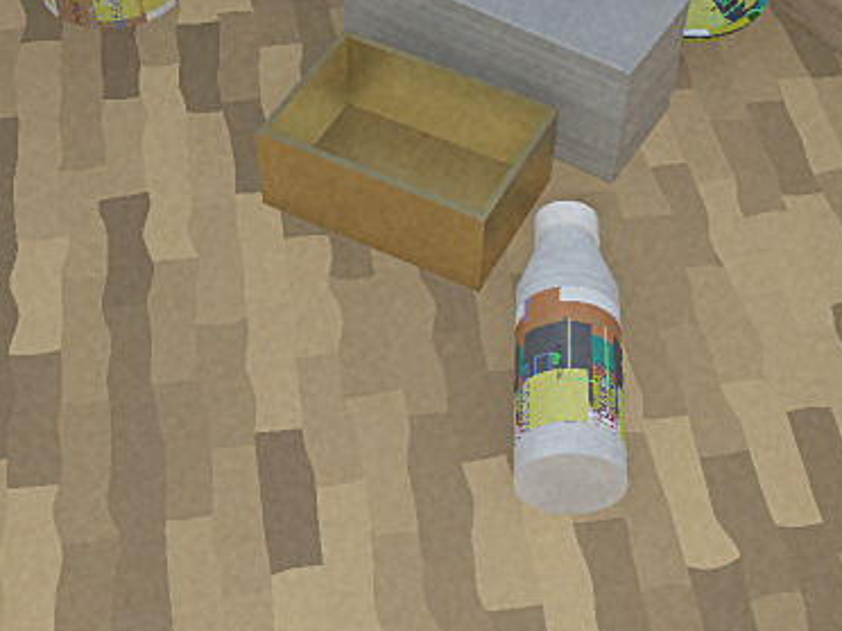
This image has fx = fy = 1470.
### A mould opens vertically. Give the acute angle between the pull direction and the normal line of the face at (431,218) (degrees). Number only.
90

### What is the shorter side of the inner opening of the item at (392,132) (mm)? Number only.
74

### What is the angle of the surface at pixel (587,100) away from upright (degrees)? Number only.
0

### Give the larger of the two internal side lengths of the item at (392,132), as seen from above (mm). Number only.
109

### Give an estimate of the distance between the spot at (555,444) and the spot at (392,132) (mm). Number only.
226

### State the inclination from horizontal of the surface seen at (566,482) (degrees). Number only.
90

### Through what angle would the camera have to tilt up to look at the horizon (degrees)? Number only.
52

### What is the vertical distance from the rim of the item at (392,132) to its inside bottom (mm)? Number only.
45

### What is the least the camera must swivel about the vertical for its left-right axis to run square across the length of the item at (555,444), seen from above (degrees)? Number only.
2

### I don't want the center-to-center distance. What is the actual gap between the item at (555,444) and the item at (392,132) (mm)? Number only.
11

